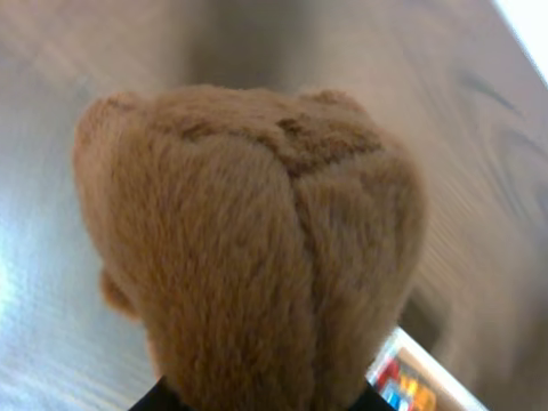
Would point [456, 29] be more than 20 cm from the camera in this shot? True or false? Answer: True.
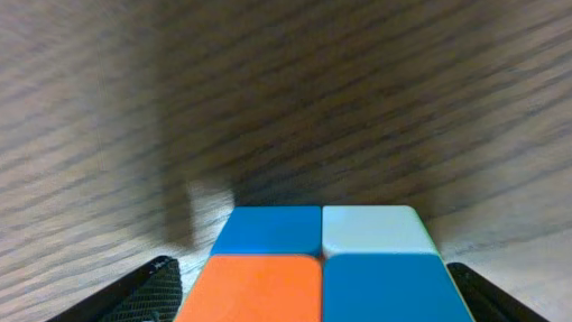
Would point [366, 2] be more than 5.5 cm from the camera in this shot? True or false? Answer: True.
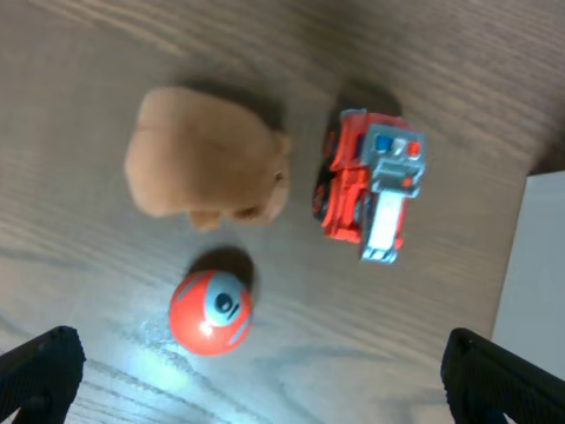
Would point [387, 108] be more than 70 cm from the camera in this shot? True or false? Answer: False.
